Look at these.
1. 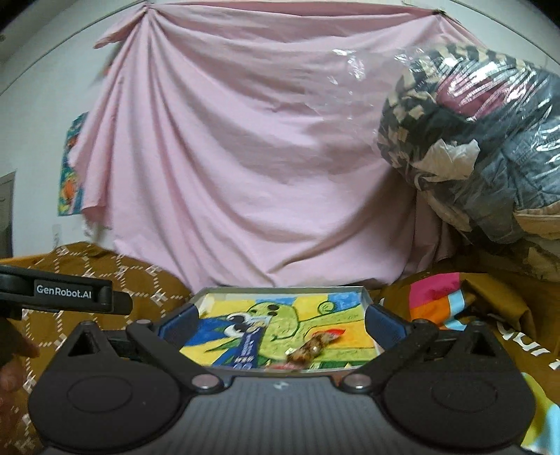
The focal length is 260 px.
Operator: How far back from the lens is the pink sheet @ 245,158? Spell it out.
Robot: fifty-seven centimetres
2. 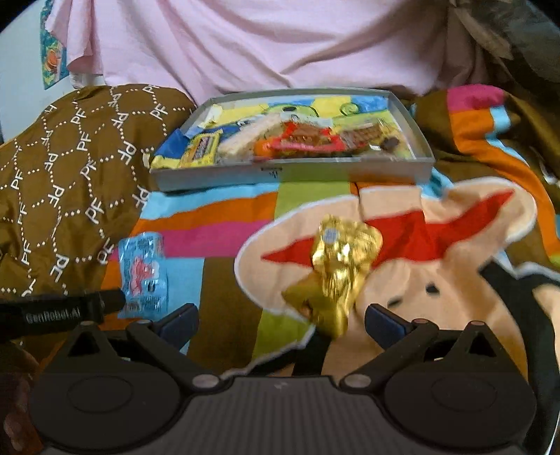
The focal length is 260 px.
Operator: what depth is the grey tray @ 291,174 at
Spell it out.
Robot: twenty-eight centimetres
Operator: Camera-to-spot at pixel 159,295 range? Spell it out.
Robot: twenty-three centimetres
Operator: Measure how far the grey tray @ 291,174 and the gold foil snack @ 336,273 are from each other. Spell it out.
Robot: twelve centimetres
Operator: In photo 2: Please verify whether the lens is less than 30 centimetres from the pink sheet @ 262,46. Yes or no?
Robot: no
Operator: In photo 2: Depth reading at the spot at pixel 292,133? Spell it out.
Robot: thirty-one centimetres
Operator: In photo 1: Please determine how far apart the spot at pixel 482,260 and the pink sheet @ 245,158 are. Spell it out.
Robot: fifty-nine centimetres
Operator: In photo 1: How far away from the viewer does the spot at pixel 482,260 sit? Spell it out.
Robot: forty-five centimetres
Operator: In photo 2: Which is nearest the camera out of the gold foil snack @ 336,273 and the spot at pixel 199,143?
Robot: the gold foil snack @ 336,273
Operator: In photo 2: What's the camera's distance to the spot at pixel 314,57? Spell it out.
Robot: thirty-eight centimetres
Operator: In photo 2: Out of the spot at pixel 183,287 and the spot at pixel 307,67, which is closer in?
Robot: the spot at pixel 183,287
